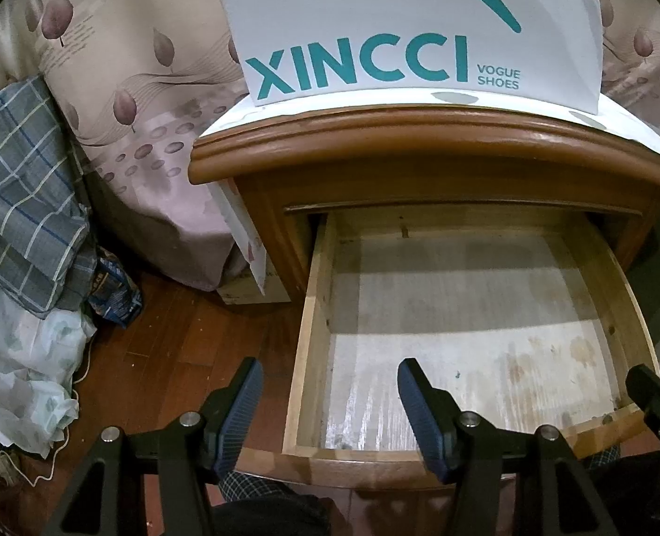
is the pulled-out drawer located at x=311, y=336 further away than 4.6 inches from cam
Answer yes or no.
Yes
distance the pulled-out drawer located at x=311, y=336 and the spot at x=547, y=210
13.9 inches
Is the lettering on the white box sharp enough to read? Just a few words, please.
Yes, clear and readable.
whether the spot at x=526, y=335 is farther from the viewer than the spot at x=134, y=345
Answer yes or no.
No
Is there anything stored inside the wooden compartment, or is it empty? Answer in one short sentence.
It looks empty, with only some stains and marks on its bottom.
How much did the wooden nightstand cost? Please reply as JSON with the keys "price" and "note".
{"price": null, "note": "The photo doesn't show what the nightstand cost, so I can't tell."}
